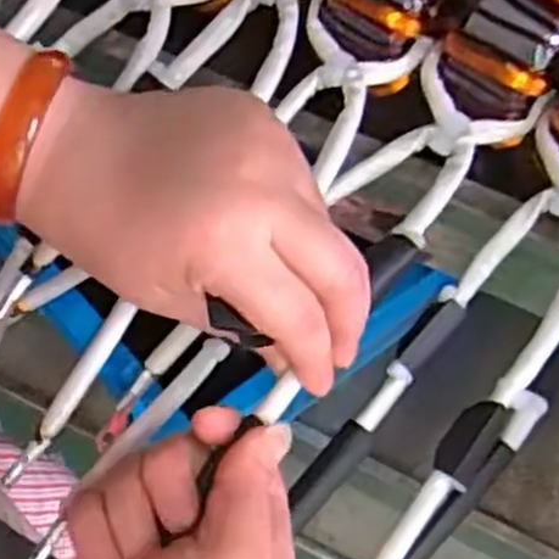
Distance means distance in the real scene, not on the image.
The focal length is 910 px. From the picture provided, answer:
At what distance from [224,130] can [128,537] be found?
0.135 metres

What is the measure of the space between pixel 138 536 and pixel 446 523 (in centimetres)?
11.5

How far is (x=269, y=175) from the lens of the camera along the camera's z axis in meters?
0.298

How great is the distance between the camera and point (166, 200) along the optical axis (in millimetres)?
286

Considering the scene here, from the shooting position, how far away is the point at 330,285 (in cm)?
30.0

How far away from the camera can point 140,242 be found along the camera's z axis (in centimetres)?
28.8

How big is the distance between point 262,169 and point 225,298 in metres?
0.041

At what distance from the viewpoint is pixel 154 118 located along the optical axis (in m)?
0.308

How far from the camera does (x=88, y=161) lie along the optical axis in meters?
0.297

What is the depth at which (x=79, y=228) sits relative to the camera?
0.989 ft

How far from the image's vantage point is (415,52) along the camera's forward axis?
0.389 m

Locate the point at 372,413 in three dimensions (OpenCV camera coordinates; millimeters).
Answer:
(34, 51, 352)

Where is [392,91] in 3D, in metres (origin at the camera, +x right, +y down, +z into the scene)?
(0.045, -0.076, 0.413)

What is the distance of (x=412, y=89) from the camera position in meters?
0.419

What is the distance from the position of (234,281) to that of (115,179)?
0.050 metres

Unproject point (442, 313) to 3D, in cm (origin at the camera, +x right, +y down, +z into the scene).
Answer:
(6.0, 1.4, 35.8)

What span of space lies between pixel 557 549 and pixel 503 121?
0.479m
